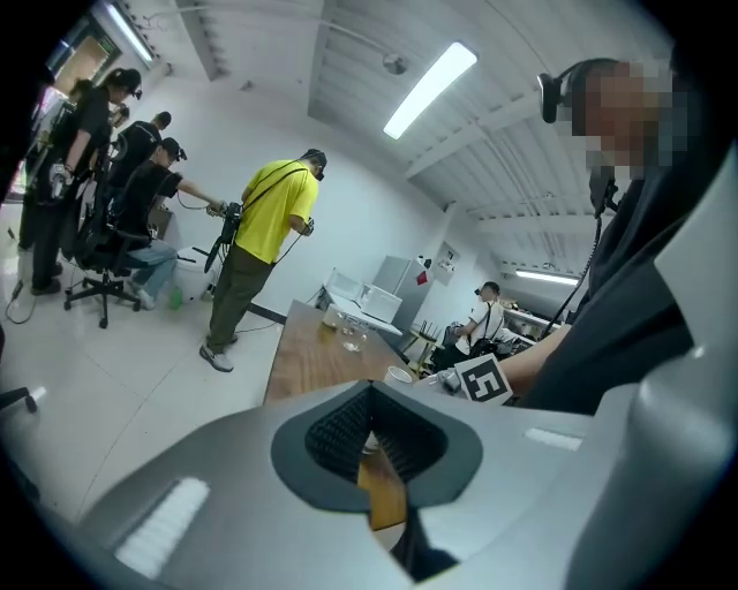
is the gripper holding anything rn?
nothing that I can see
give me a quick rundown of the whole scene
It's a white-walled indoor room with a glossy floor and bright ceiling lights, seen through a fisheye lens. Several people are standing or sitting around, some with headgear and handheld devices. There's a wooden table in the middle with a few small items on it, and white appliances behind it.
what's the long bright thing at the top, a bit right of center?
a ceiling light
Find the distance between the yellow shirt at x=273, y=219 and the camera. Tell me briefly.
Somewhere near 88 centimeters.
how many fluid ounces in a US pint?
There are 16 US fluid ounces in a US pint.
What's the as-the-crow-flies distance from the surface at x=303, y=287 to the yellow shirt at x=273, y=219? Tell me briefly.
Estimated: 135 centimeters.
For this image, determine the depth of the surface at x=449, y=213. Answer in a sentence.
It's 255 centimeters away.
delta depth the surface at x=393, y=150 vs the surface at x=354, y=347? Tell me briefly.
Roughly 137 centimeters.
